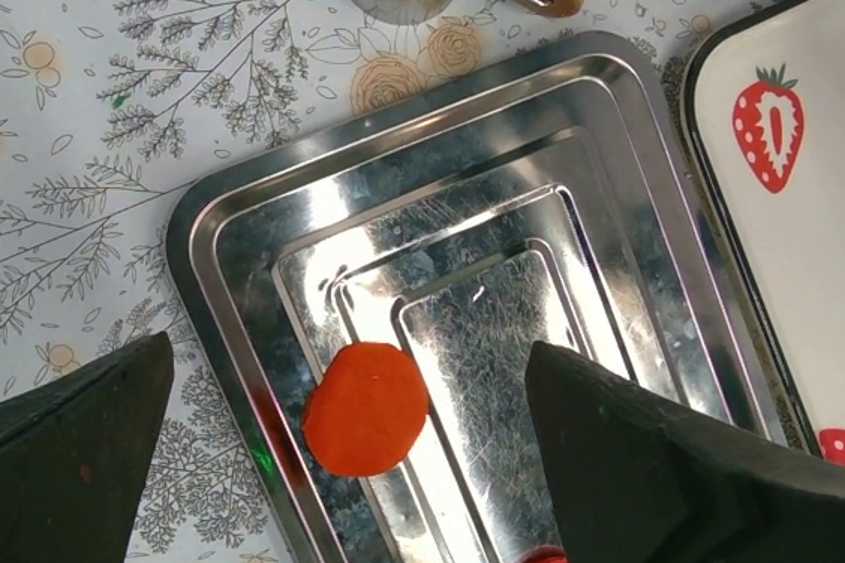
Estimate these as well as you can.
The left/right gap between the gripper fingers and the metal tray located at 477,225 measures 6 cm to the right.
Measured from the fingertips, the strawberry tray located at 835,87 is 37 cm away.
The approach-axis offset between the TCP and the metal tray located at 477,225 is 14 cm.
